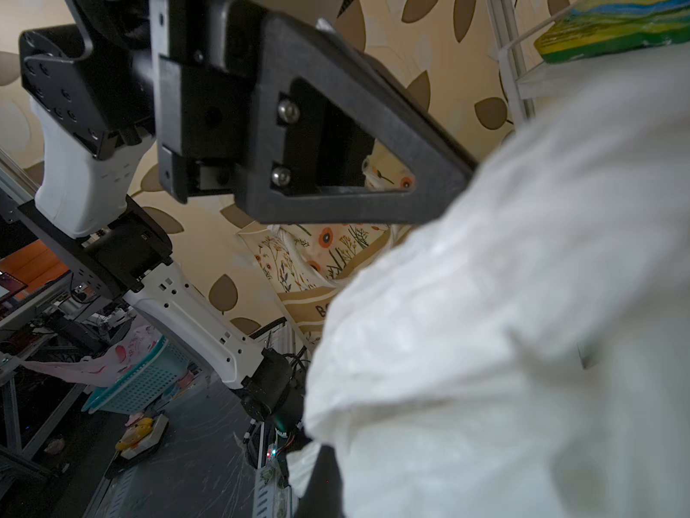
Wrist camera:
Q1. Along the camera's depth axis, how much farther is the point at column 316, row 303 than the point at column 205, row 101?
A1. 16.4 in

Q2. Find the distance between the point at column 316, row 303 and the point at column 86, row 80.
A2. 15.9 in

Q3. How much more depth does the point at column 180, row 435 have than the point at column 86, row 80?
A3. 20.7 in

